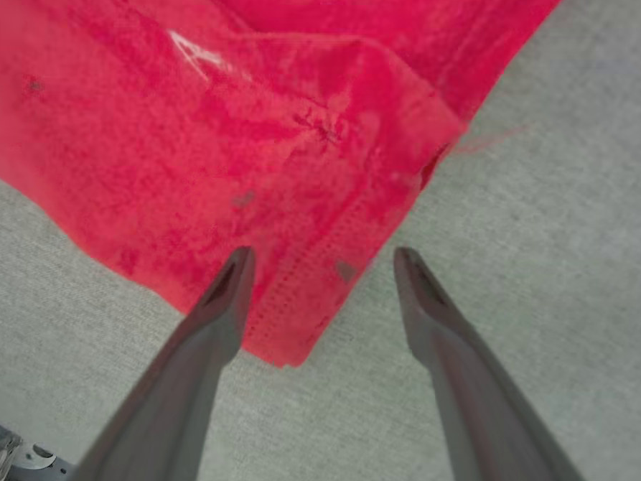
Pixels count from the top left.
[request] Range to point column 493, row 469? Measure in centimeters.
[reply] 5.6 centimeters
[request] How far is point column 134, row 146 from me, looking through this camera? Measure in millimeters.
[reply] 113 millimeters
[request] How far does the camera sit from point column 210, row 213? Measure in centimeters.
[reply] 11.7 centimeters
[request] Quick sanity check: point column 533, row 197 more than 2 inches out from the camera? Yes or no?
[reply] yes
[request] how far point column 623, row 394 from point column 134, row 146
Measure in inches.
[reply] 8.1 inches
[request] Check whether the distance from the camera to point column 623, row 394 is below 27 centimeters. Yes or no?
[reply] yes
